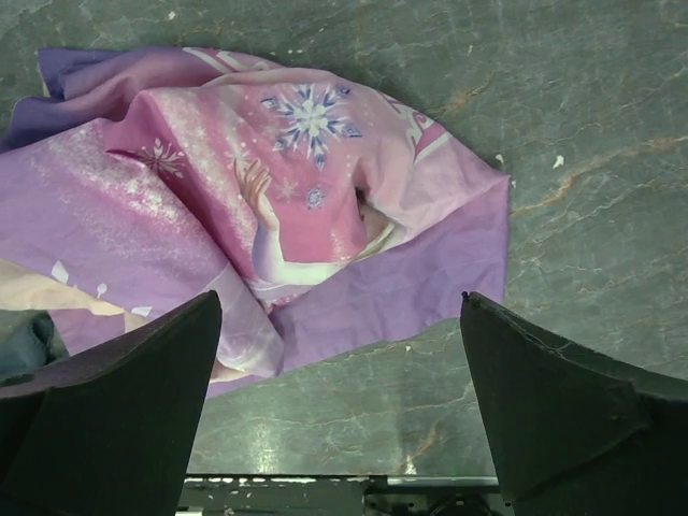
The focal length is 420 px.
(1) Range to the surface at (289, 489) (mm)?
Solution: 451 mm
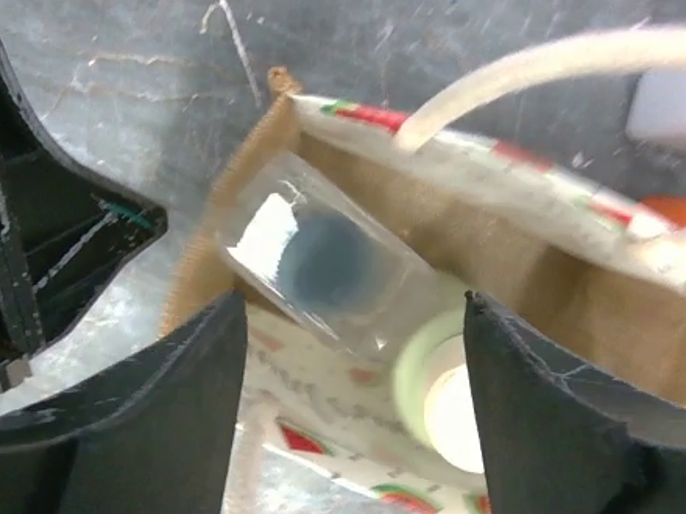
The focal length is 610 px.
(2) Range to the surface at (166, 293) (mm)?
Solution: 382 mm
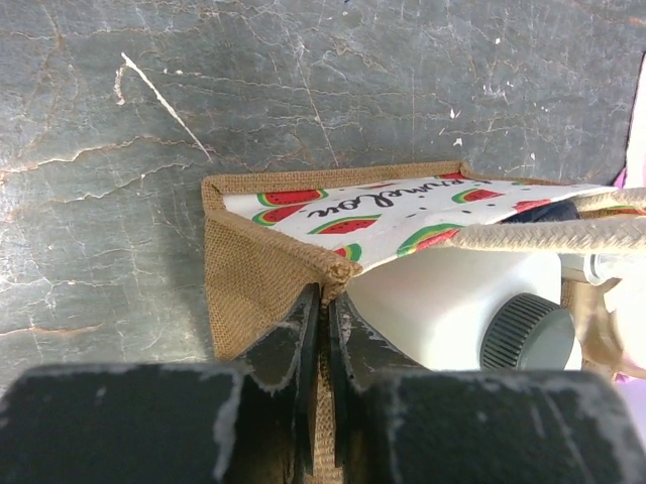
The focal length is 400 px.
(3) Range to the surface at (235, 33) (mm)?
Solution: 222 mm
